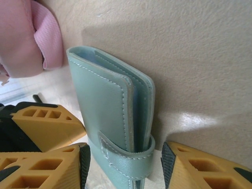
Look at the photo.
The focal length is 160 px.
camera range to the teal wallet at <106, 106>:
0.08 m
point <12, 121> observed depth:
0.14 m
which nearer the beige table at <197, 47> or the student bag at <17, 37>:
the beige table
